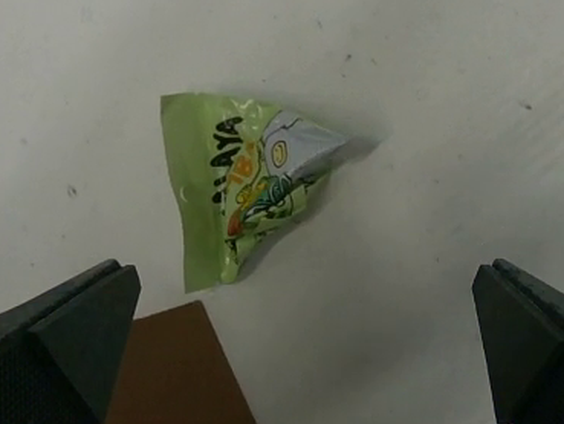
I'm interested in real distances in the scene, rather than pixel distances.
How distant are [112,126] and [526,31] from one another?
0.685 feet

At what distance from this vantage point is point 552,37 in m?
0.201

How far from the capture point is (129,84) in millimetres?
308

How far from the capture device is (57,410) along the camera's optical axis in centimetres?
11.3

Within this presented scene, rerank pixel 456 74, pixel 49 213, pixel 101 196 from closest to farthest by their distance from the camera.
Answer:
1. pixel 456 74
2. pixel 101 196
3. pixel 49 213

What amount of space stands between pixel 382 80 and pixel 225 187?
0.083 metres

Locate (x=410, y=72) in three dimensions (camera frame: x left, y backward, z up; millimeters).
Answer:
(-50, -229, 54)

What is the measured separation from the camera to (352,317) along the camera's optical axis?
0.833 feet

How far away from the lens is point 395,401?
24.8 centimetres

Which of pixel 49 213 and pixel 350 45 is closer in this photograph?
pixel 350 45

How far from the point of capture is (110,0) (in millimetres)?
309

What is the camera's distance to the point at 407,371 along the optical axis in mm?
244

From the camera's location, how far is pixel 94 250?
0.333 metres

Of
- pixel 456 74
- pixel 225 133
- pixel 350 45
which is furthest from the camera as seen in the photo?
pixel 225 133

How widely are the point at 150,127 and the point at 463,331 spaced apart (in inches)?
7.02

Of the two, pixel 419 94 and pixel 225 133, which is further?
pixel 225 133

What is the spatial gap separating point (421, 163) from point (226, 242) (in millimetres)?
87

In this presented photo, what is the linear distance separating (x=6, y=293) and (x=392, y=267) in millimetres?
255

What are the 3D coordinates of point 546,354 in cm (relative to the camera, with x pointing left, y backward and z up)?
(-4.5, -9.9, -2.4)

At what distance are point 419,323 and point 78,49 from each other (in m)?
0.227

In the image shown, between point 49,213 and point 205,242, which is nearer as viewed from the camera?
point 205,242

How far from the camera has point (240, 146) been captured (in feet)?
0.853

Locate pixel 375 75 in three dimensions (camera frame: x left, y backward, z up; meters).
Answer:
(-0.038, -0.237, 0.055)
